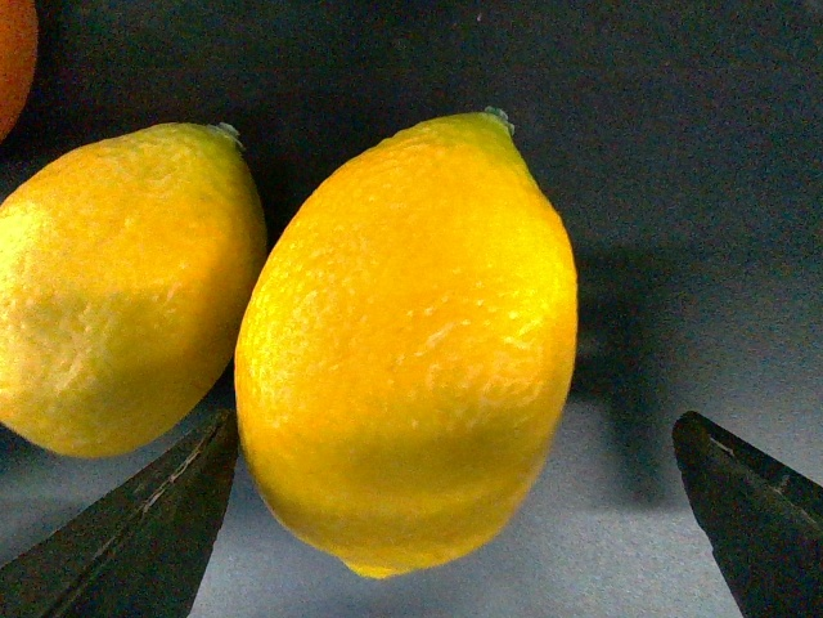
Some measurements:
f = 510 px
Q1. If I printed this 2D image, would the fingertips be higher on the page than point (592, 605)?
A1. Yes.

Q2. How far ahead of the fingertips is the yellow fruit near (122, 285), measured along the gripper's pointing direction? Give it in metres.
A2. The yellow fruit near (122, 285) lies ahead of the gripper tips, along the gripper axis, by 0.007 metres.

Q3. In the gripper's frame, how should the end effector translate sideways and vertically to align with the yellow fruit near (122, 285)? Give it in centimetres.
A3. The in-plane displacement from the gripper axis to the yellow fruit near (122, 285) amounts to 6.0 centimetres left and 2.8 centimetres up.

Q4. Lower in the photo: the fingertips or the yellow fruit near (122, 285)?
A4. In the photo, the fingertips appear lower than the yellow fruit near (122, 285).

